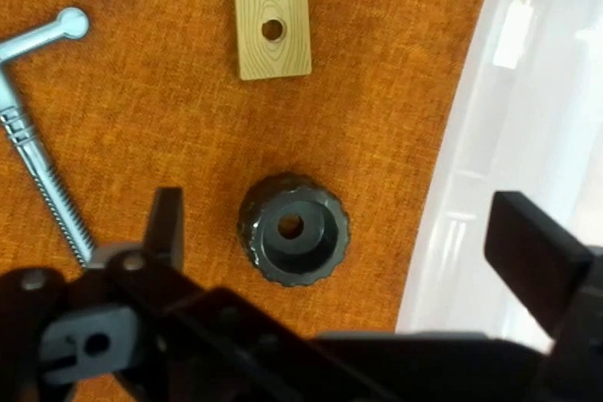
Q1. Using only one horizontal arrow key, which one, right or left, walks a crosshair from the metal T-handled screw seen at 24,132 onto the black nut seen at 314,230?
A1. Right

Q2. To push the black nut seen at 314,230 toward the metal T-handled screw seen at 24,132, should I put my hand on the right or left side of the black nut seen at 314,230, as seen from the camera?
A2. Right

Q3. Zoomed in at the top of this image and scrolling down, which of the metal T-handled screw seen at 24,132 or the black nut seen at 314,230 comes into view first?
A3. The metal T-handled screw

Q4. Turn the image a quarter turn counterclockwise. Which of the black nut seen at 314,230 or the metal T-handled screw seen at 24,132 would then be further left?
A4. The metal T-handled screw

